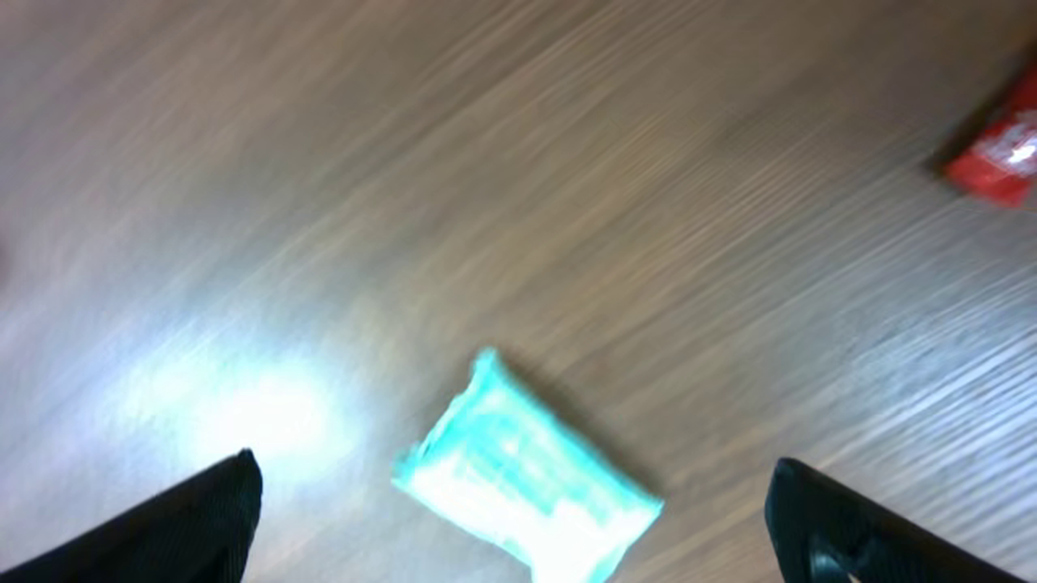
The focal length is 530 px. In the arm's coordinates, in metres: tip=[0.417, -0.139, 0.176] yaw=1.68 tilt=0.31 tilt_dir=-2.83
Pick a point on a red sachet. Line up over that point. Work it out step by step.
Red sachet: pixel (992, 170)
Going straight down, the gripper lands at: (537, 314)
Error right in the image ≈ 0.209 m
Error up in the image ≈ 0.073 m
Image right, in the arm's axes = (cos(yaw), sin(yaw)) = (cos(1.68), sin(1.68)) = (-0.109, 0.994)
Image up, in the arm's axes = (-sin(yaw), cos(yaw)) = (-0.994, -0.109)
Move = error right × image right + error up × image up = 0.209 × (-0.109, 0.994) + 0.073 × (-0.994, -0.109) = (-0.095, 0.200) m
New position = tip + move = (0.417, -0.139) + (-0.095, 0.200) = (0.322, 0.061) m
Length of the move = √((-0.095)² + 0.200²) = 0.221 m
Lined up before the move (within 0.02 m)? 0.221 ≥ 0.02, so no
